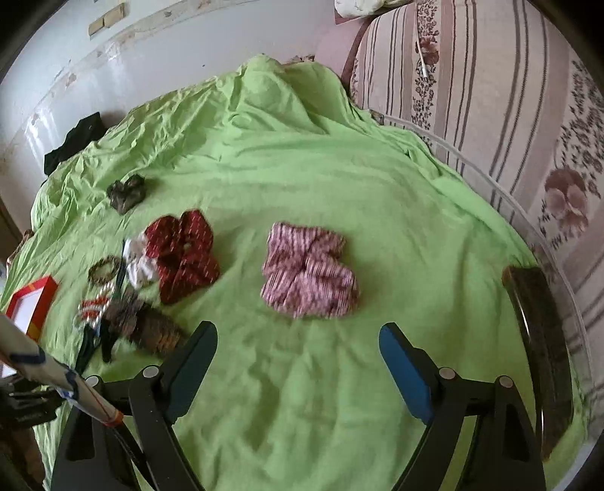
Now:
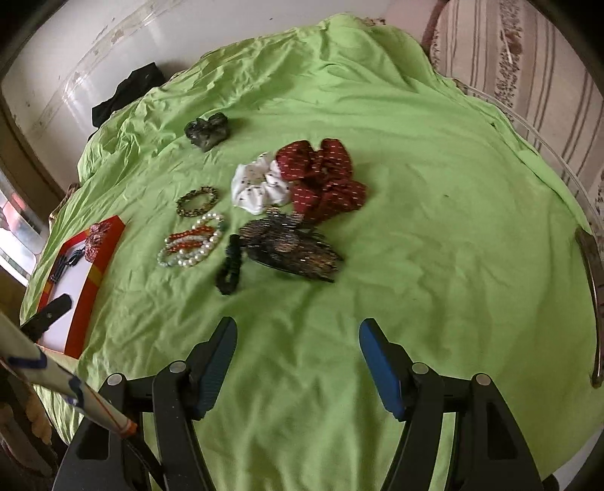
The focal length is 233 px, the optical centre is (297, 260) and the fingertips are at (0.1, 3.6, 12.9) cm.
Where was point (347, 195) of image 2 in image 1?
[199, 270]
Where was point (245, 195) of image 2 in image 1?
[129, 269]
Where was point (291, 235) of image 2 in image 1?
[135, 318]
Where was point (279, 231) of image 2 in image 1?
[129, 314]
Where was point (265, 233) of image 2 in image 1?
[119, 316]
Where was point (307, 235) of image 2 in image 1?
[159, 314]
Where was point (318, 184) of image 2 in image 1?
[179, 260]
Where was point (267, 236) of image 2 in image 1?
[120, 319]
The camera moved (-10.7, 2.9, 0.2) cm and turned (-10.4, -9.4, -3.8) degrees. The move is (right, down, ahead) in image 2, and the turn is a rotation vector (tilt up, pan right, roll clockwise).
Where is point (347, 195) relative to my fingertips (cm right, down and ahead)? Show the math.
In image 1: (199, 270)
Lens distortion: too large to triangulate
Estimated depth ~ 21.6 cm
Right of the camera ~ 4.9 cm
Down from the camera ~ -6.3 cm
Offset = (right, down, depth) - fingertips = (4.9, -6.3, 21.6) - (0.1, 3.6, 12.9) = (4.8, -9.9, 8.7) cm
Between the fingers? no
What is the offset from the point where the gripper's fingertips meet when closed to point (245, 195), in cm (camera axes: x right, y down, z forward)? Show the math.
In image 1: (129, 269)
Lens distortion: too large to triangulate
Estimated depth ~ 25.8 cm
Right of the camera ~ -6.1 cm
Down from the camera ~ -7.6 cm
Offset = (right, down, depth) - fingertips = (-6.1, -7.6, 25.8) - (0.1, 3.6, 12.9) = (-6.2, -11.2, 12.9) cm
Between the fingers? no
